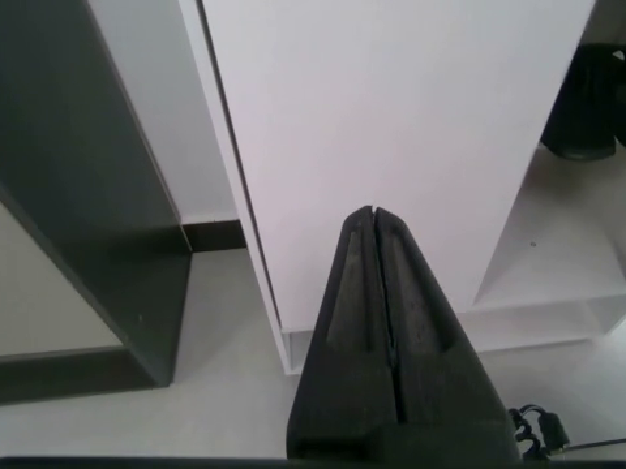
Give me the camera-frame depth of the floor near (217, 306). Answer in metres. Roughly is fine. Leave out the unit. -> 0.65
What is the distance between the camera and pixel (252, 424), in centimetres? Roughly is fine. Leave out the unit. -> 53
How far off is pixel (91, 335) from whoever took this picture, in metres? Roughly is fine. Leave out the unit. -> 0.46
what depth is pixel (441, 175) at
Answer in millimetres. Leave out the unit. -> 322
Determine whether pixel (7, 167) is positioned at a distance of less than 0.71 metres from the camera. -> Yes.
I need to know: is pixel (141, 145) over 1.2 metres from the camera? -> No.
